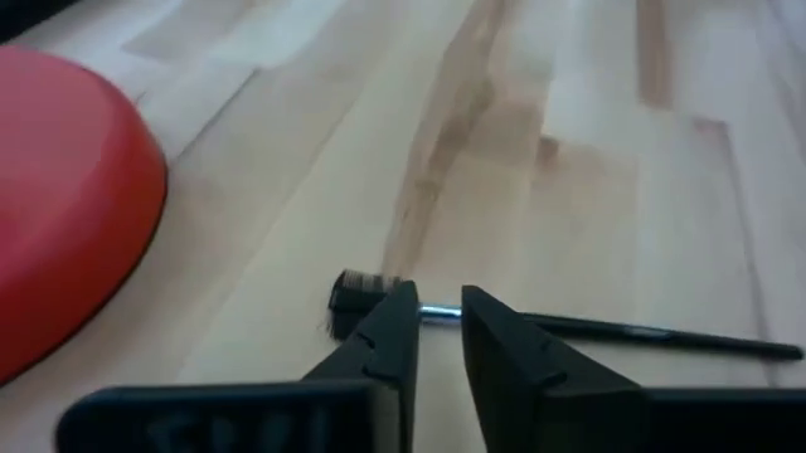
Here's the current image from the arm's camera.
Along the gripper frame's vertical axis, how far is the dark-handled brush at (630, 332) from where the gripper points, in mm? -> 21 millimeters down
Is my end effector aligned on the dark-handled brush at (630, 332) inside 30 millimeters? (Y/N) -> N
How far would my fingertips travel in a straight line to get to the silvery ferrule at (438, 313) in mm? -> 25 millimeters
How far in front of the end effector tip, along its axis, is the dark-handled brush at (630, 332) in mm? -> 16 millimeters
